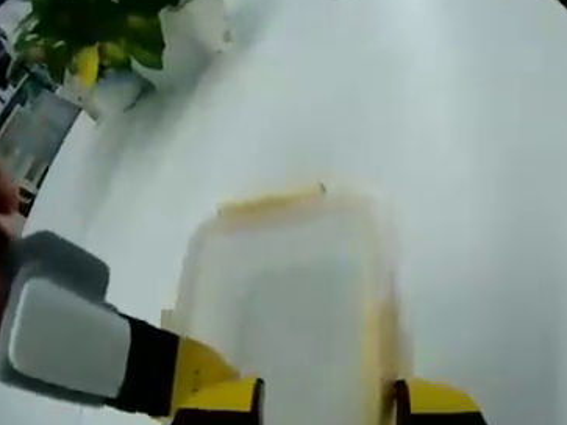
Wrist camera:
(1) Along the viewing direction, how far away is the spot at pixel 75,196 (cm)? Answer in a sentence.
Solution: The distance between the lens and the spot at pixel 75,196 is 54.6 cm.
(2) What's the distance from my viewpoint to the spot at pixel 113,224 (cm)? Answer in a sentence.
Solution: From the viewpoint of this photo, the spot at pixel 113,224 is 40.1 cm away.
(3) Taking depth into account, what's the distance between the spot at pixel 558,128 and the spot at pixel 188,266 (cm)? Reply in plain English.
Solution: Straight-line distance, the spot at pixel 558,128 to the spot at pixel 188,266: 32.4 cm.
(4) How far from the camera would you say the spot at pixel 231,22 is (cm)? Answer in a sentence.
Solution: From where the picture was taken, the spot at pixel 231,22 is about 56.7 cm away.
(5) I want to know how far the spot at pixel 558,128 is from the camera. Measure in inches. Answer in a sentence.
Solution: The camera is separated from the spot at pixel 558,128 by 6.8 in.
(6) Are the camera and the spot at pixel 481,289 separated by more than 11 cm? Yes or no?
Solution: yes
